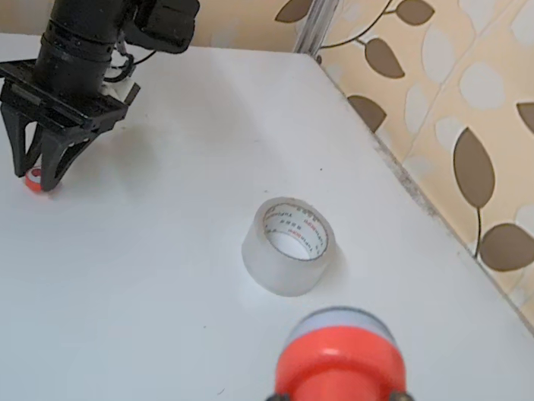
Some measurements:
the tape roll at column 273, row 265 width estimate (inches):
4
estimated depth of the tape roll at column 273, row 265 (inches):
22
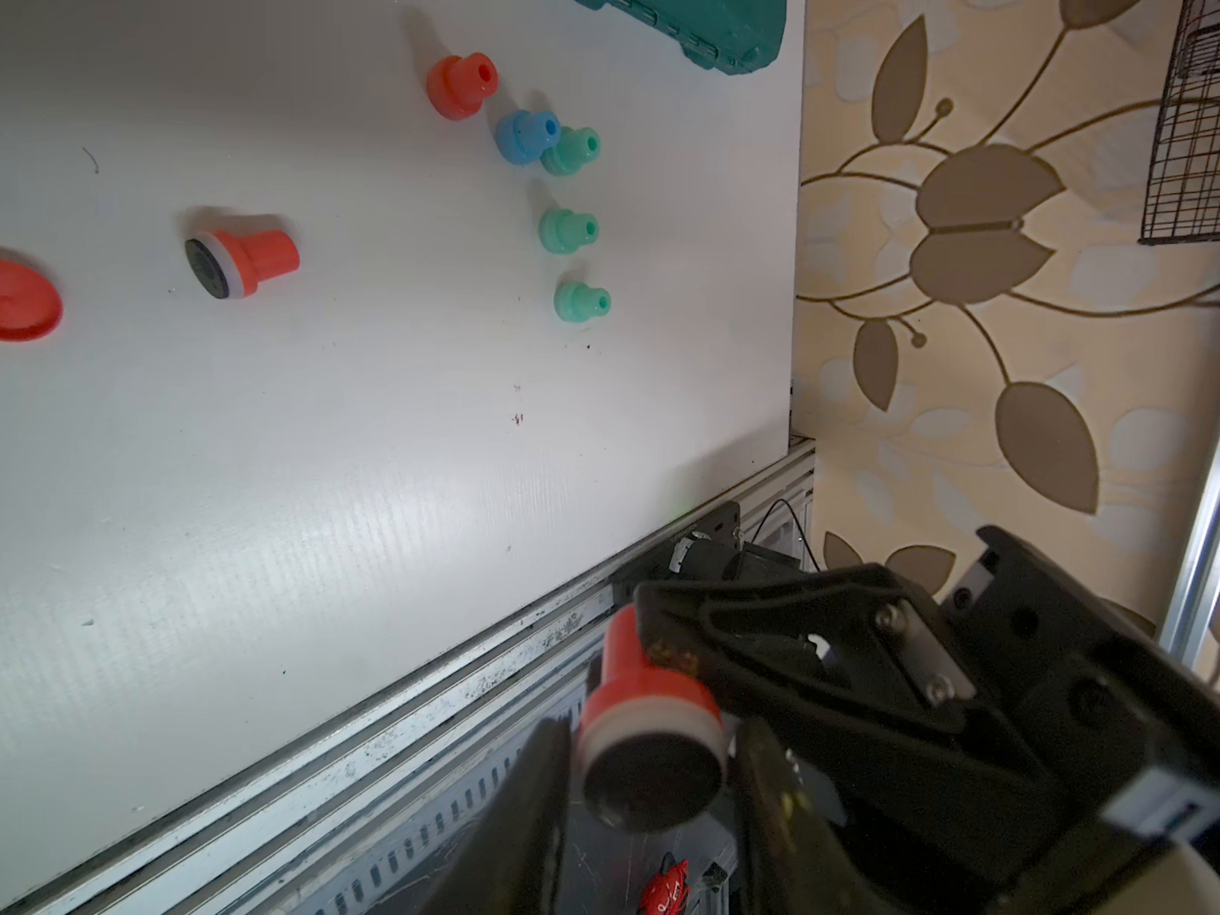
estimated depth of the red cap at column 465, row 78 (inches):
10
